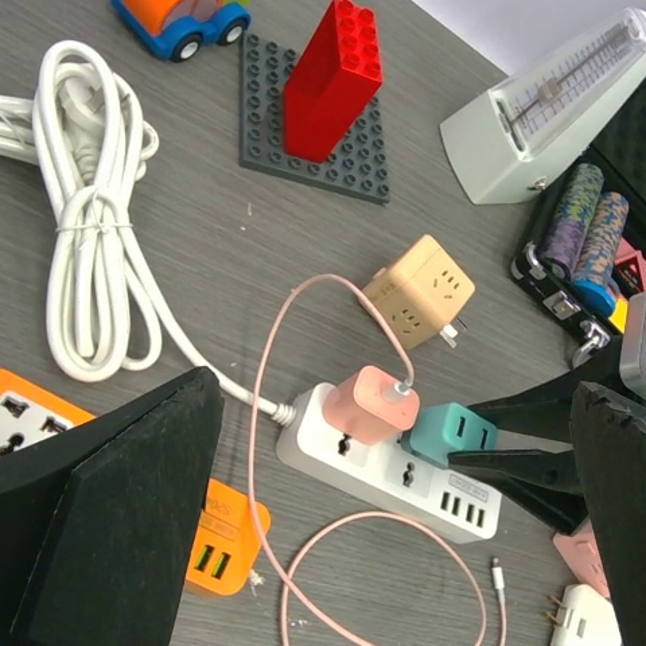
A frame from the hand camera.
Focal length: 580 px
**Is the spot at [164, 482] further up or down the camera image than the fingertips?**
down

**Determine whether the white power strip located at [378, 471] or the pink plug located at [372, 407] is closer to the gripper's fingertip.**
pink plug

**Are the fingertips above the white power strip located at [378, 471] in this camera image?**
yes

